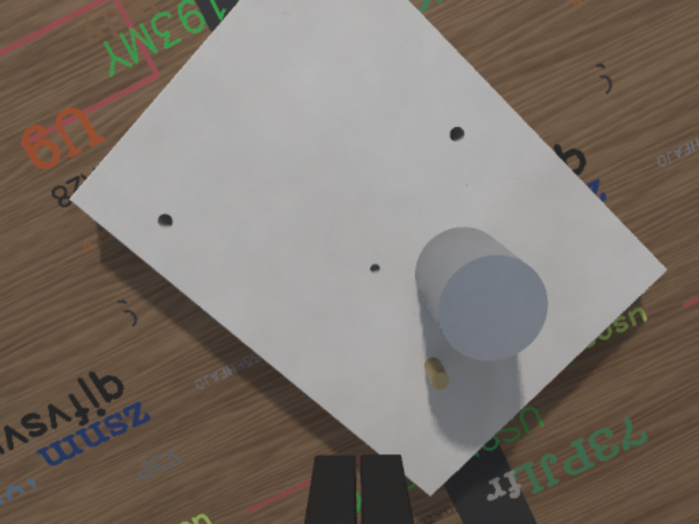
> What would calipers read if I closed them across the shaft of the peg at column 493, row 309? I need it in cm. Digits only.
4.1
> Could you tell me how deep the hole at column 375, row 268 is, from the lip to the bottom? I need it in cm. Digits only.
0.7
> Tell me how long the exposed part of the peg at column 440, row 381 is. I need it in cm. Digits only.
1.7
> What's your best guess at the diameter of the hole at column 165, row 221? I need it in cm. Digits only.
0.6
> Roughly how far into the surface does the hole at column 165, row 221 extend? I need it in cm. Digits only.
1.0
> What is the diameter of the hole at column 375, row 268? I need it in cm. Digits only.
0.4
